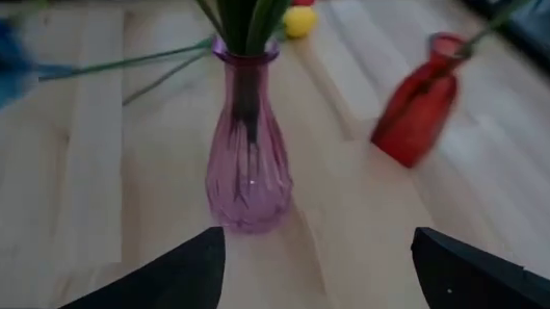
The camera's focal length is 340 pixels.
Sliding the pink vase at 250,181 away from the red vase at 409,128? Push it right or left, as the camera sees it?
left

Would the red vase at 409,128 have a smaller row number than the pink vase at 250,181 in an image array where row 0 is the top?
yes

